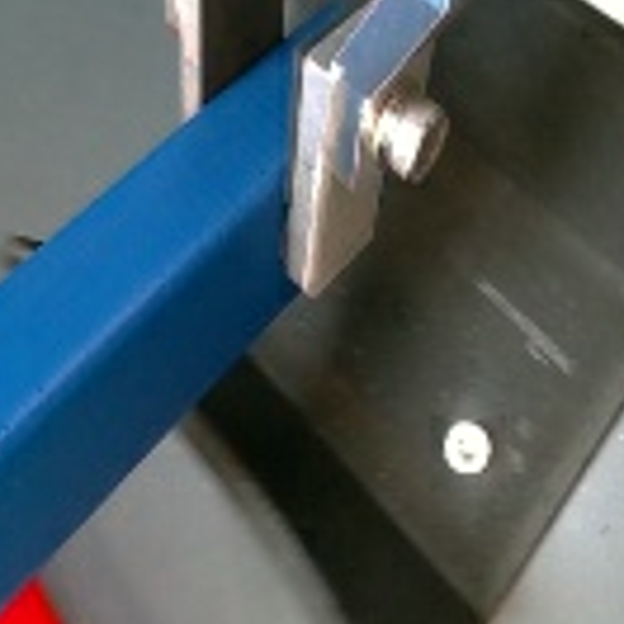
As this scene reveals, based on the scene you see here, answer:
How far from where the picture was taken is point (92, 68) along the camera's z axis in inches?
10.33

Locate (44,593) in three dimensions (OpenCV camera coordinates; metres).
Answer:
(-0.098, 0.078, 0.261)

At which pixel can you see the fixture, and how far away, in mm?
(512, 399), 189 mm

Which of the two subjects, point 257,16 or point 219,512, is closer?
point 257,16

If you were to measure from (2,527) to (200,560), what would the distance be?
0.128 m

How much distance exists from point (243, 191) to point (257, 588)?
12.0 cm

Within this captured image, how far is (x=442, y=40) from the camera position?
0.613 feet

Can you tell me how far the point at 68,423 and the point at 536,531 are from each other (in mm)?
120

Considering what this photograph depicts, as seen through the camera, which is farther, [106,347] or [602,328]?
[602,328]

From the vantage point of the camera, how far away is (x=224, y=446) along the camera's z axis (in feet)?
0.544

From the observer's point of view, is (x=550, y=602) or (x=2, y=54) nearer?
(x=550, y=602)

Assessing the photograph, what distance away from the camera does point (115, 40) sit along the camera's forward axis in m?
0.259

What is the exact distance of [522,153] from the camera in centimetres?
18.5

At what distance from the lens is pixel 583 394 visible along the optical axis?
0.598 ft

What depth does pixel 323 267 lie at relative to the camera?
13.8cm

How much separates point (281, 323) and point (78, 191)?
0.306ft

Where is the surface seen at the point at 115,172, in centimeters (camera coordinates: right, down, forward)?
(-6.9, -3.7, 25.5)

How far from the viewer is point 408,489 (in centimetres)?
19.8
